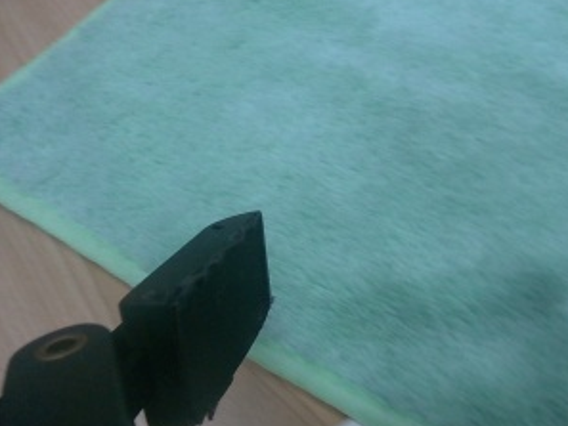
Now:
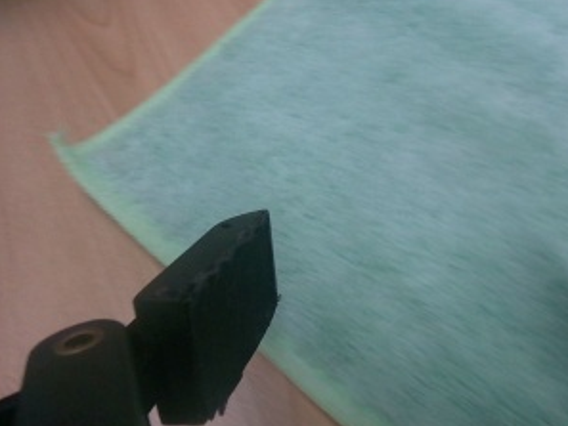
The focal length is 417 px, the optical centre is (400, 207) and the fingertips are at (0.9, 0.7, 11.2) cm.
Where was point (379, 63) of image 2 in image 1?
[225, 34]
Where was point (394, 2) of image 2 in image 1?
out of view
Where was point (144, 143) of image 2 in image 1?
[2, 118]
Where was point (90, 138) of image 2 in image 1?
out of view
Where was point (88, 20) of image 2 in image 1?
out of view
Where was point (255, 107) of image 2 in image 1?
[111, 79]
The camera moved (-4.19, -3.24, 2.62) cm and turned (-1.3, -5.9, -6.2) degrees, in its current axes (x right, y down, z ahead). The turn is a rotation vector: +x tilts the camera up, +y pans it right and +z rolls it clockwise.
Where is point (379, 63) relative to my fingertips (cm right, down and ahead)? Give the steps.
Match in image 1: (225, 34)
Lens distortion: small
With the camera's turn undone = (225, 34) rotated by (1.3, 5.9, 6.2) degrees = (291, 14)
Parallax in x = 291 - 379 = -88 px
Pixels from centre = 291 - 400 = -109 px
Depth = (focal length * move right - pixels from centre * move ahead) / parallax = (417 * (-4.19) - (-109) * 2.62) / (-88) = (-1747.23 - (-285.58)) / (-88) = -1461.65 / (-88) = 16.6 cm
Right of the camera = (x - centre x) * depth / focal length = (379 - 400) * 16.6 / 417 = -0.8 cm
Down from the camera = (y - centre y) * depth / focal length = (63 - 207) * 16.6 / 417 = -5.7 cm
From the fingertips = (right, down, depth) - fingertips = (-0.8, -5.7, 16.6) - (0.9, 0.7, 11.2) = (-1.7, -6.4, 5.4) cm
Between the fingers? no
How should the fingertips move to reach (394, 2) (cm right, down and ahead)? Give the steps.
Match in image 1: out of view, so can't triangulate
Estimated depth ≈ 17.9 cm
Right of the camera = (x - centre x) * depth / focal length = (394 - 400) * 17.9 / 417 = -0.3 cm
Down from the camera = (y - centre y) * depth / focal length = (2 - 207) * 17.9 / 417 = -8.8 cm
From the fingertips = (right, down, depth) - fingertips = (-0.3, -8.8, 17.9) - (0.9, 0.7, 11.2) = (-1.2, -9.5, 6.7) cm
Between the fingers? no
